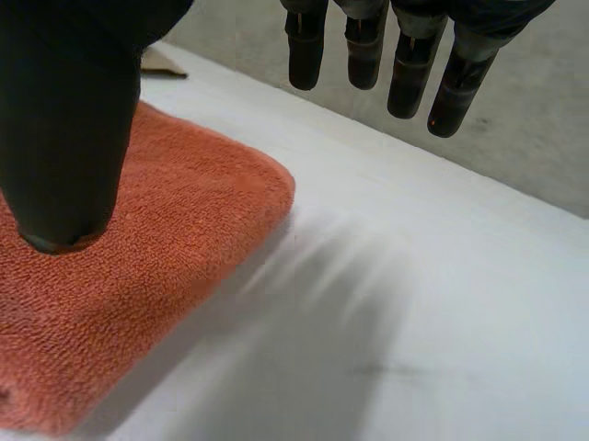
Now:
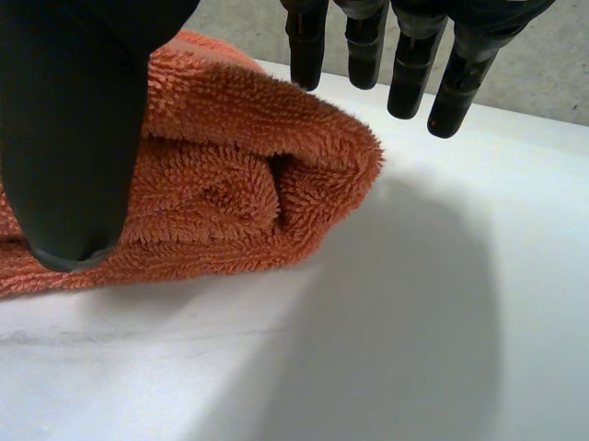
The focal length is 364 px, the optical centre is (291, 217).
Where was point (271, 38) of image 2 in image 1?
[346, 96]
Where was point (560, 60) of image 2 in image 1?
[579, 169]
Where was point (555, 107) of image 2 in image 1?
[569, 202]
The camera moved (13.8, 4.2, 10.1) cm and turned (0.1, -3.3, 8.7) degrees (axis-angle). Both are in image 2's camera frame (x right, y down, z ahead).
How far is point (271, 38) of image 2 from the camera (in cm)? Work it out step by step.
In image 1: (346, 96)
Lens distortion: small
Without the rotation = (346, 96) rotated by (-0.1, 3.3, -8.7) degrees = (348, 87)
Shift in x = 348 - 271 = 77 px
Pixels from centre = 348 - 291 = 57 px
Depth = (focal length * move right - pixels from centre * move ahead) / shift = (364 * 13.8 - 57 * 10.1) / 77 = (5023.2 - 575.7) / 77 = 4447.5 / 77 = 57.8 cm
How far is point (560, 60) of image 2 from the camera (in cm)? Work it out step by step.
In image 1: (579, 169)
Lens distortion: small
Without the rotation = (579, 169) rotated by (-0.1, 3.3, -8.7) degrees = (603, 121)
Shift in y = 121 - 60 = 61 px
Pixels from centre = 121 - 217 = -96 px
Depth = (focal length * move down - pixels from centre * move ahead) / shift = (364 * 4.2 - (-96) * 10.1) / 61 = (1528.8 - (-969.6)) / 61 = 2498.4 / 61 = 41.0 cm
